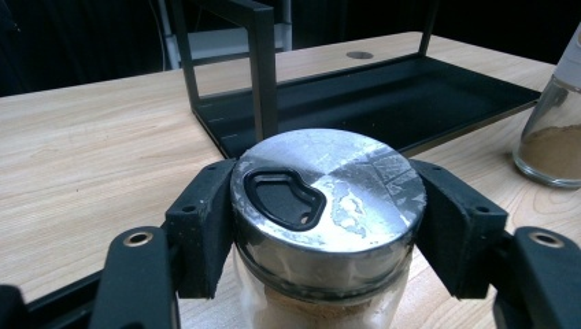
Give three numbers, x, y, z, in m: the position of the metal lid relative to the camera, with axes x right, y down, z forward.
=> 0.009, 0.006, 0.072
